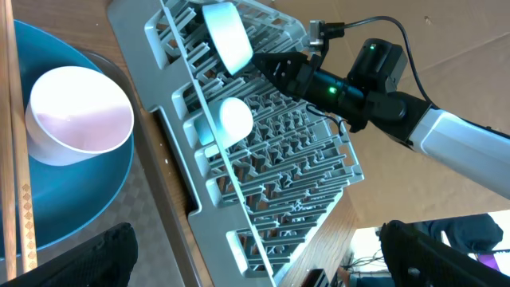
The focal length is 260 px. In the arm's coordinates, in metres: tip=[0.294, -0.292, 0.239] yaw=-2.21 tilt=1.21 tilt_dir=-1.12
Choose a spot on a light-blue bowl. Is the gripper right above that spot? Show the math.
Light-blue bowl: pixel (76, 188)
Spot straight below the gripper: (44, 266)
Offset right in the picture ≈ 0.000 m
Offset up in the picture ≈ 0.071 m
Picture right, in the arm's axes = (cos(yaw), sin(yaw)) = (cos(-2.21), sin(-2.21)) = (-0.597, -0.803)
Picture up, in the arm's axes = (-sin(yaw), cos(yaw)) = (0.803, -0.597)
Move = offset right · picture right + offset up · picture up = 0.000 · (-0.597, -0.803) + 0.071 · (0.803, -0.597) = (0.057, -0.042) m
Goal = tip + move = (0.294, -0.292) + (0.057, -0.042) = (0.351, -0.334) m
Distance to move = √(0.057² + (-0.042)²) = 0.071 m
Lined up (within 0.02 m)? 0.071 ≥ 0.02, so no
